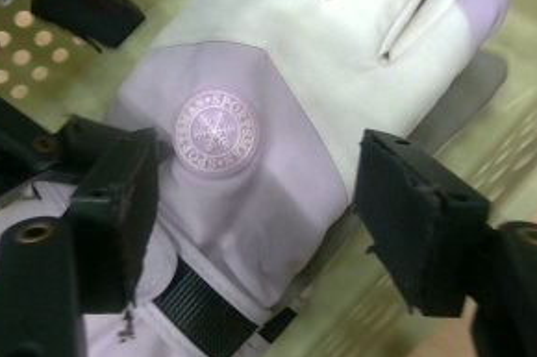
I'm about to grab the round embossed badge. How wide is it?
approx. 2.7 centimeters
How far away from the viewer does the glove sit?
approx. 13.6 centimeters
